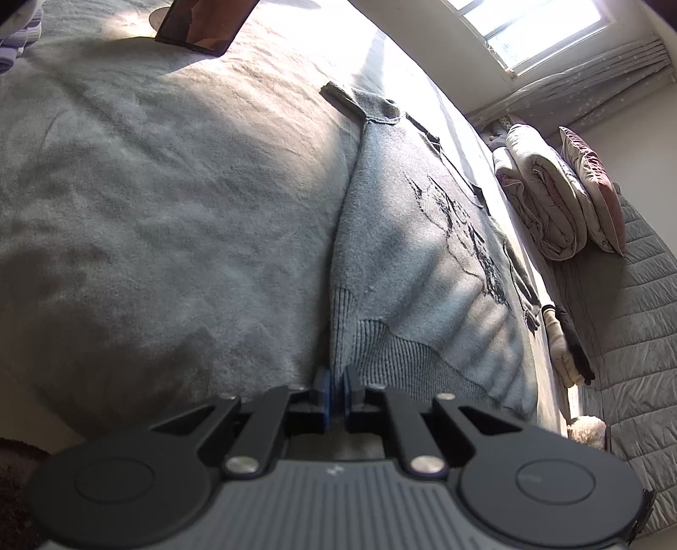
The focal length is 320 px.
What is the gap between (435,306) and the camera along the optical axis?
0.272 metres

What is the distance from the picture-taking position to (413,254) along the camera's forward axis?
10.97 inches

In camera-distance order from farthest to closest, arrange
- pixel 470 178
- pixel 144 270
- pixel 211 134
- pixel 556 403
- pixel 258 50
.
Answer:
1. pixel 470 178
2. pixel 556 403
3. pixel 258 50
4. pixel 211 134
5. pixel 144 270

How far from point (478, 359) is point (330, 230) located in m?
0.205

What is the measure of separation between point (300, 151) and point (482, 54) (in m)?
2.559

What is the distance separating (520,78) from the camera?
1.692 meters

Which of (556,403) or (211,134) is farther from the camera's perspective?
(556,403)

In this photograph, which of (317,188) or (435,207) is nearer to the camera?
(317,188)

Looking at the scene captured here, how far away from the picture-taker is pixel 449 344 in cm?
26.5

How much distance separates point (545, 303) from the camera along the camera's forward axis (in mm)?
758

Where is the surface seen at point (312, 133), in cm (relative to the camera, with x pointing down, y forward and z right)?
(-14.5, 25.2, -1.9)

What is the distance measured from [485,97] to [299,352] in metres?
2.667

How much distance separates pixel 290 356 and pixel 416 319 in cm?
12.3

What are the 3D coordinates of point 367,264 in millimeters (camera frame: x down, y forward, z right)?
(-24, 223, 23)

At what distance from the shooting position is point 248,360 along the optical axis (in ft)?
0.457

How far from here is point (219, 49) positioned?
214 mm

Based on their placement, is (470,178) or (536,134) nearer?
(470,178)

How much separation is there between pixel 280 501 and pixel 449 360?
0.234 meters

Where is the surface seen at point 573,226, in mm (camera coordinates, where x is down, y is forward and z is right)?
(-294, 1003, 982)

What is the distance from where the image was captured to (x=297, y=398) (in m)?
0.100

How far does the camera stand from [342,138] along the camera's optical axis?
28.8 centimetres

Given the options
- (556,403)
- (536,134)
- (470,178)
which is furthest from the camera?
(536,134)
